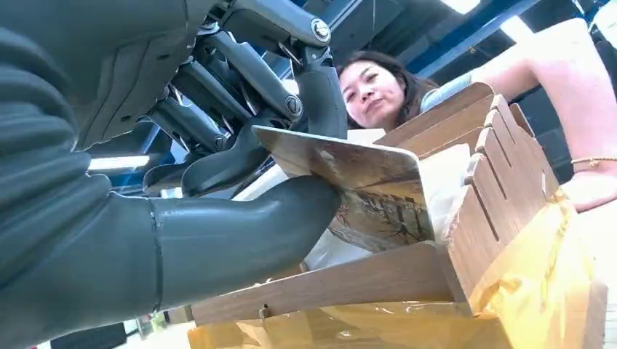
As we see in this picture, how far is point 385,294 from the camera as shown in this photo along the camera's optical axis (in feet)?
0.327

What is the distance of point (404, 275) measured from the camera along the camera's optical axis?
93 millimetres

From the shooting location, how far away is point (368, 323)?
0.103 m

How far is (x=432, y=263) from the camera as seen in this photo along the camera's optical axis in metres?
0.085

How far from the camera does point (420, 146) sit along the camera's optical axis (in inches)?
8.32

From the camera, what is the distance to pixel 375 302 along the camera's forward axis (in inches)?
4.04

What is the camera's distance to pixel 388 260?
96 millimetres

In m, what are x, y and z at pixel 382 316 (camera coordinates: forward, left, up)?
(0.099, -0.021, -0.043)

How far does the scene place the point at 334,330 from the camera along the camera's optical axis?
0.113m

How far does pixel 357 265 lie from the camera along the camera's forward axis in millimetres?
106
